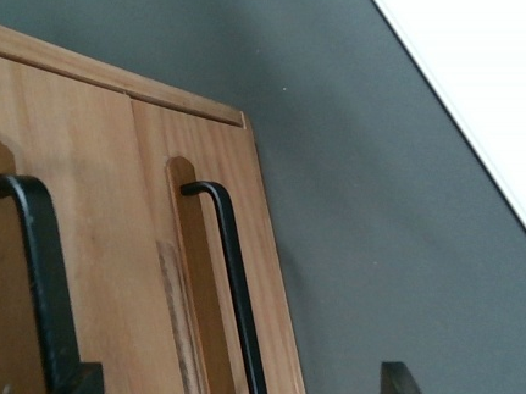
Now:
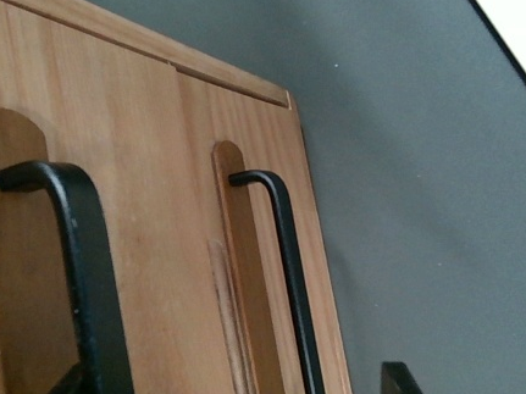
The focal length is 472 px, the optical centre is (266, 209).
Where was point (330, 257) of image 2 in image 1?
[283, 260]
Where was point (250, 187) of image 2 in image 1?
[201, 196]
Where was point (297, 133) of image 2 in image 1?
[251, 149]
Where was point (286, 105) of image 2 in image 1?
[240, 125]
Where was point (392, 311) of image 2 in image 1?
[337, 307]
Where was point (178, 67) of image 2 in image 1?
[135, 95]
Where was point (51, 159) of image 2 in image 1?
[18, 172]
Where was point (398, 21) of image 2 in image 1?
[336, 50]
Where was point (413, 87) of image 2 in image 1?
[350, 107]
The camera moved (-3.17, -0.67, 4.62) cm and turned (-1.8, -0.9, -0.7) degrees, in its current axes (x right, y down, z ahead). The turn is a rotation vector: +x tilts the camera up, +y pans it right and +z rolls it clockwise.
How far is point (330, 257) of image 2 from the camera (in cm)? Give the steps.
Match in image 1: (283, 260)
Lens distortion: small
Without the rotation = (283, 260) rotated by (1.8, 0.9, 0.7) degrees = (290, 245)
Shift in x = 290 - 330 = -40 px
Pixels from centre = 290 - 266 = 24 px
Depth = (focal length * move right - pixels from centre * move ahead) / shift = (472 * (-3.17) - 24 * 4.62) / (-40) = (-1496.24 - 110.88) / (-40) = -1607.12 / (-40) = 40.2 cm
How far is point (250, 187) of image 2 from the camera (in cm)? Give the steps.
Match in image 1: (201, 196)
Lens distortion: small
Without the rotation = (201, 196) rotated by (1.8, 0.9, 0.7) degrees = (209, 180)
Shift in x = 209 - 250 = -41 px
Pixels from centre = 209 - 266 = -57 px
Depth = (focal length * move right - pixels from centre * move ahead) / shift = (472 * (-3.17) - (-57) * 4.62) / (-41) = (-1496.24 - (-263.34)) / (-41) = -1232.9 / (-41) = 30.1 cm
